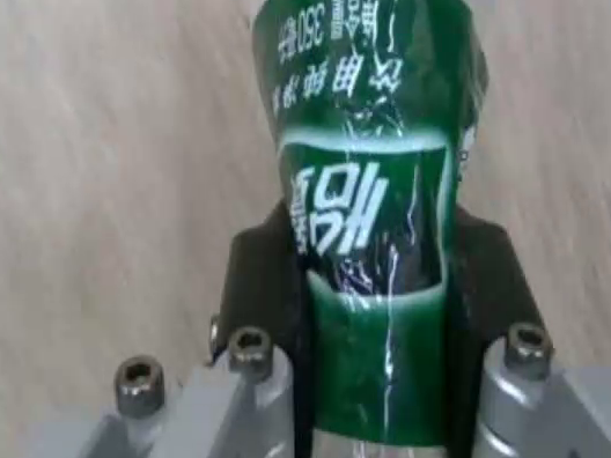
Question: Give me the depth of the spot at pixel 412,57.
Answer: around 10.2 cm

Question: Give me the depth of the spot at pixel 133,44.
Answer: around 19.2 cm

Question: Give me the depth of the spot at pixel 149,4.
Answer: around 19.6 cm

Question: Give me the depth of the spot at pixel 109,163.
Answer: around 18.2 cm

